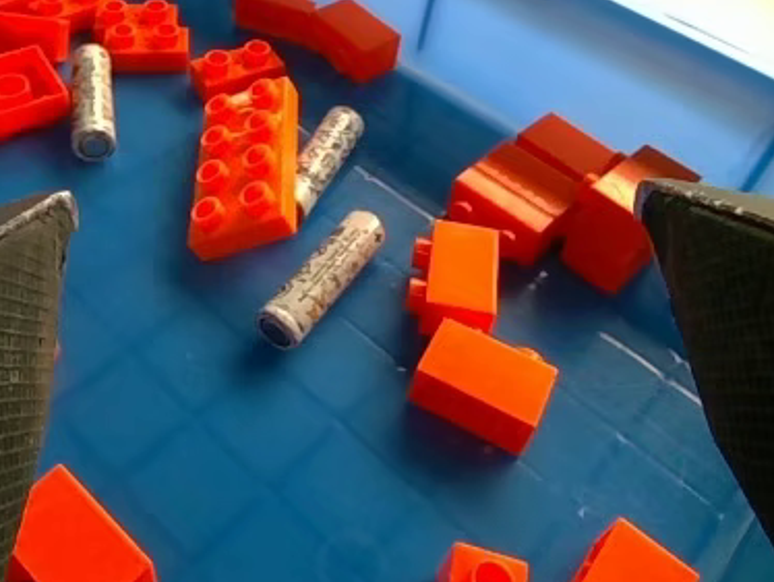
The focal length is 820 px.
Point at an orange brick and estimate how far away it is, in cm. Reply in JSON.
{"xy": [481, 384], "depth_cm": 19.2}
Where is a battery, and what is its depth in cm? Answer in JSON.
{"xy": [315, 286], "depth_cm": 21.5}
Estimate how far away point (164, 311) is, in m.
0.218
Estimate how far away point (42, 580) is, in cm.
15.7
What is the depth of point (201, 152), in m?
0.249
